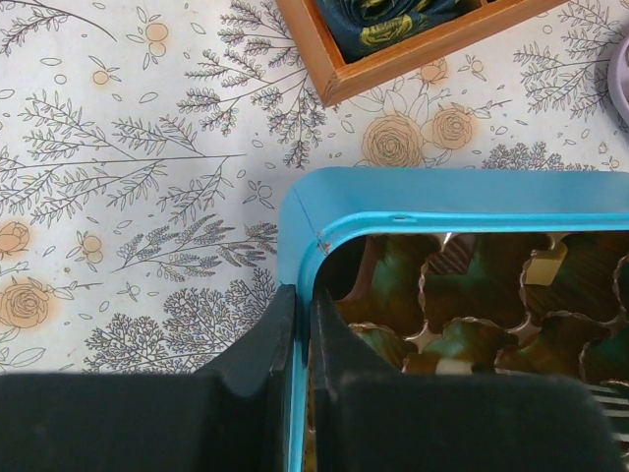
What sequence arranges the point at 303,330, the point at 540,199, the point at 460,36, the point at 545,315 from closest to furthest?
the point at 303,330, the point at 540,199, the point at 545,315, the point at 460,36

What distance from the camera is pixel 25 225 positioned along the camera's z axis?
240mm

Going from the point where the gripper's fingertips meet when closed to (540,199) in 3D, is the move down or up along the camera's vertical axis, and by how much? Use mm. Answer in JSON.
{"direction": "up", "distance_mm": 34}

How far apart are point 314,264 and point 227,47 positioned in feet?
0.604

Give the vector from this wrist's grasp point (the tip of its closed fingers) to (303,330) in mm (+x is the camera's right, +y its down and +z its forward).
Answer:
(0, 6, -30)

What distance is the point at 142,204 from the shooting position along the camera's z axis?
0.811 ft

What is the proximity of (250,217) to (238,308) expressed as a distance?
0.055 m

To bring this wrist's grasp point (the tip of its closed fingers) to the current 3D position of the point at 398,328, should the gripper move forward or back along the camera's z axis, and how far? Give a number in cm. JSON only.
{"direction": "forward", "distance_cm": 2.7}

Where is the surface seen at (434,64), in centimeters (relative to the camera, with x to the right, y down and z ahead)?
(7.6, -10.8, 26.7)

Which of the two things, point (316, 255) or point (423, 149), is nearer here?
point (316, 255)

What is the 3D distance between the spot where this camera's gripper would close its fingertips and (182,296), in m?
0.127

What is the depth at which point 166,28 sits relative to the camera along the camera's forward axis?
0.813 ft

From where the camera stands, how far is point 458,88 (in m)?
0.270

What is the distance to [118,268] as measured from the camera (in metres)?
0.246

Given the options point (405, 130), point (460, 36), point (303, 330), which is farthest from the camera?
point (405, 130)

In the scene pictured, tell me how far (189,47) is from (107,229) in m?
0.118

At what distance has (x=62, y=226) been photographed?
24.2 cm

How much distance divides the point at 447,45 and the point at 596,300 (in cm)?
15.7

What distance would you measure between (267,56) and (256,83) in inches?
0.70

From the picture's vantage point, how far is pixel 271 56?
0.255m

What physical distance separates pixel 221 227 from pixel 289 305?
0.474 ft

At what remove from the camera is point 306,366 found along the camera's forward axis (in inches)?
4.74

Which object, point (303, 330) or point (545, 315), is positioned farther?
point (545, 315)

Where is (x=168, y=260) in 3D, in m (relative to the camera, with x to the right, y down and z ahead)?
(-0.087, 0.014, 0.249)

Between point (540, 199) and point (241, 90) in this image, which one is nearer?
point (540, 199)

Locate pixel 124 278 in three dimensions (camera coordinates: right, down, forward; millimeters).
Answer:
(-112, 25, 247)

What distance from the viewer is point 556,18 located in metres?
0.277
